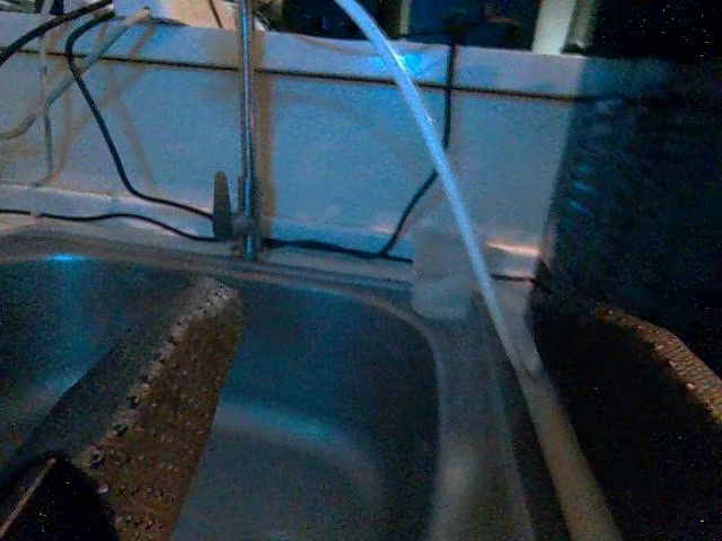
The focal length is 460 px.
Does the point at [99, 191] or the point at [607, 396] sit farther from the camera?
The point at [99, 191].
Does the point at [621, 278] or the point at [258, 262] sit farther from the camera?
The point at [258, 262].
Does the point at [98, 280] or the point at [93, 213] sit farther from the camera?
The point at [93, 213].
